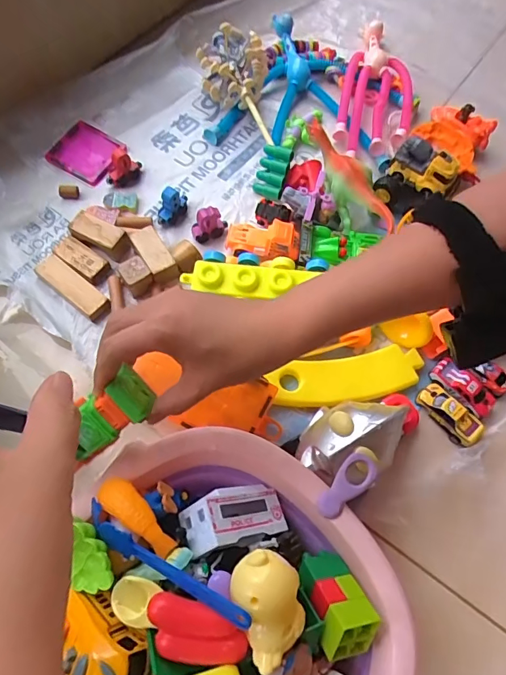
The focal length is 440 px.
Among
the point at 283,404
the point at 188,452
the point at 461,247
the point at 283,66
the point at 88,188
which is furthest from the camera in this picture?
the point at 283,66

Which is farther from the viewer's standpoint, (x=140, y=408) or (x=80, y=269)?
(x=80, y=269)

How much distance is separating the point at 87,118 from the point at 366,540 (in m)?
0.60

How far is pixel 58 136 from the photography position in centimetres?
57.6

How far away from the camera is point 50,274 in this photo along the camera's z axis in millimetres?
495

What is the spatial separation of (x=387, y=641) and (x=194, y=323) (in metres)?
0.27

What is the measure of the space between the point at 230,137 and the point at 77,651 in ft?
1.92

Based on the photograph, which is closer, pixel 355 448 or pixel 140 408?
pixel 140 408

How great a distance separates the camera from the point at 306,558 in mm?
339

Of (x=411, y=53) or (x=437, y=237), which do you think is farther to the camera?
(x=411, y=53)

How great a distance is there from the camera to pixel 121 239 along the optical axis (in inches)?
20.03

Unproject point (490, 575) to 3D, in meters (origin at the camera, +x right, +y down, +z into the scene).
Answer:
(0.225, 0.225, 0.419)

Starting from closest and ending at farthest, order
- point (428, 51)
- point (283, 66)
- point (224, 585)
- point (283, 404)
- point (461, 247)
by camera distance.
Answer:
point (461, 247) → point (224, 585) → point (283, 404) → point (283, 66) → point (428, 51)

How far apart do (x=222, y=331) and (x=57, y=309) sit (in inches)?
11.74

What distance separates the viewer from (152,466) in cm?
34.4

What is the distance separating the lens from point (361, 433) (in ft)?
1.25

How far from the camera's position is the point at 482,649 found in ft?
1.30

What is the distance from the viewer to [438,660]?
0.39m

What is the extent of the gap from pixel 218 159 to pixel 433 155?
10.62 inches

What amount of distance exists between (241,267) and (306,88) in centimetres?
35.1

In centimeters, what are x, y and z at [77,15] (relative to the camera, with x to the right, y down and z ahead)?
(-26.1, -47.9, 66.0)

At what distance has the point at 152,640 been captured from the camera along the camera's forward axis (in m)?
0.28

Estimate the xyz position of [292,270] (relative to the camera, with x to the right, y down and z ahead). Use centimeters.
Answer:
(4.1, -7.0, 46.8)
